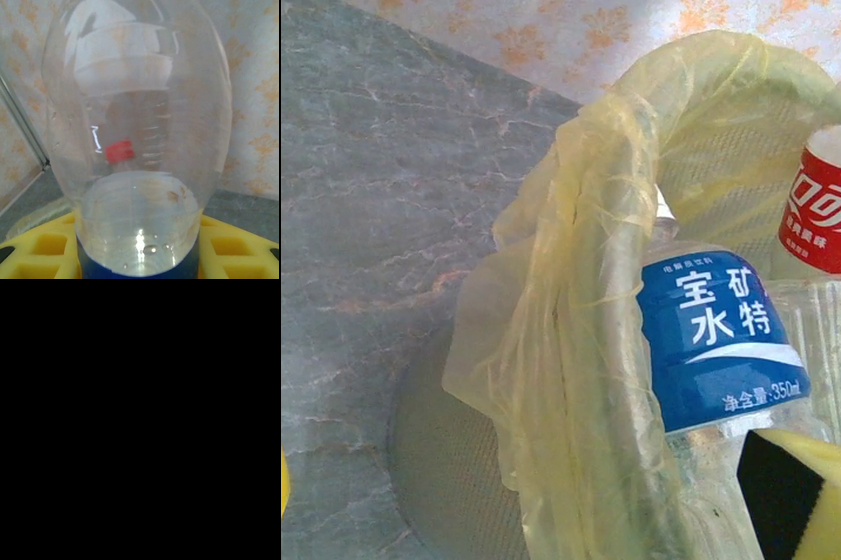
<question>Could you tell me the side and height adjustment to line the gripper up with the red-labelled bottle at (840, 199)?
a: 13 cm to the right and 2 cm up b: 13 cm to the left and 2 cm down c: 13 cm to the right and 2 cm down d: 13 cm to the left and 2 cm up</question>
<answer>a: 13 cm to the right and 2 cm up</answer>
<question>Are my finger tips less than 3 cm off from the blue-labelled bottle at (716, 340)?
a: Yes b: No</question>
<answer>b: No</answer>
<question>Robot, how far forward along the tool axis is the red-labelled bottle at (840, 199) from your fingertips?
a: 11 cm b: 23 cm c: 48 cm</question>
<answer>a: 11 cm</answer>
